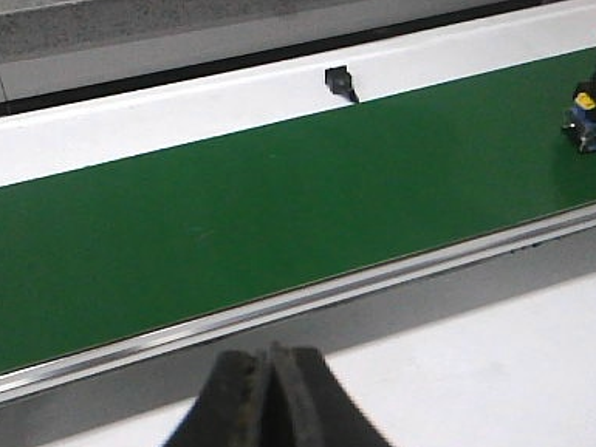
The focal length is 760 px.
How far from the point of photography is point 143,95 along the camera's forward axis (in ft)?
2.218

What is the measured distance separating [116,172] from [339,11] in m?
0.316

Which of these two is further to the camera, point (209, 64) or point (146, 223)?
point (209, 64)

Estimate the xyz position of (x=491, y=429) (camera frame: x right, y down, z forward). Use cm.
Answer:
(11.0, 11.8, 44.1)

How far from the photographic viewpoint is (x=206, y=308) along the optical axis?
41.4 cm

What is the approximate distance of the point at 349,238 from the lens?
17.84 inches

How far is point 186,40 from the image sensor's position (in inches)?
26.49

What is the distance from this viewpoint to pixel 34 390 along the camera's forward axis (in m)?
0.394

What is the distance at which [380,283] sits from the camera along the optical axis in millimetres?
448

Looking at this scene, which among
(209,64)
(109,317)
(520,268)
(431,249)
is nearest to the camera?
(109,317)

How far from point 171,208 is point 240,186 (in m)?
0.047

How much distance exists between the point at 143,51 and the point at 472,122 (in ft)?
0.987

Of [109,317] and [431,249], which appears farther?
[431,249]

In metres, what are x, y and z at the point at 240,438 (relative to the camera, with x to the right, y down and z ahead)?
(-0.007, 0.025, 0.089)

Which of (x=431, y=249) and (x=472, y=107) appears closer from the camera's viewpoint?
(x=431, y=249)

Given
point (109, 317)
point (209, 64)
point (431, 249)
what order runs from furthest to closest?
point (209, 64) → point (431, 249) → point (109, 317)

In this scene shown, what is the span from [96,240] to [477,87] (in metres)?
0.297

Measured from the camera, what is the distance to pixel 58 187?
48.2 cm

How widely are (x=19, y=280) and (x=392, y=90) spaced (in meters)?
0.386

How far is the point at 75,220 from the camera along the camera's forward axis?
462 millimetres

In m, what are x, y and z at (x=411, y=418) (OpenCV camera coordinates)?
(0.066, 0.114, 0.446)

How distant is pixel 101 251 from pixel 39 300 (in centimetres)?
4.7

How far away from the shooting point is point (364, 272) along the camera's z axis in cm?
43.8
